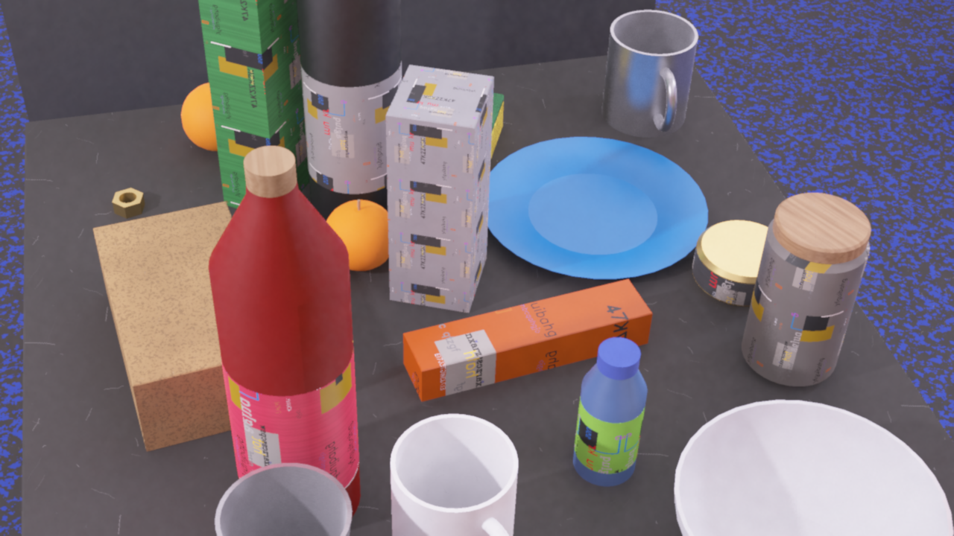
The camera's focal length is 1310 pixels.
Depth to the jar @ (806, 289), please. Roughly is fine. Tell me briefly.

Estimated at 39 inches.

Which object has the greater depth, point (706, 78) or the plate @ (595, 208)? Tell me briefly.

Point (706, 78), I'd say.

Which has the lower depth value, point (383, 169) or point (870, 266)? Tell me briefly.

Point (383, 169), it seems.

Depth reading at the can @ (730, 260)? Roughly is fine. Answer in a sentence.

I'd say 45 inches.

What's the distance to the box @ (523, 339) from the camera position? Roughly is fine. Tell me briefly.

About 42 inches from the camera.

I want to know how far the box @ (523, 339) is from the can @ (730, 260). Roughly is fine. Answer in a sentence.

They're about 8 inches apart.

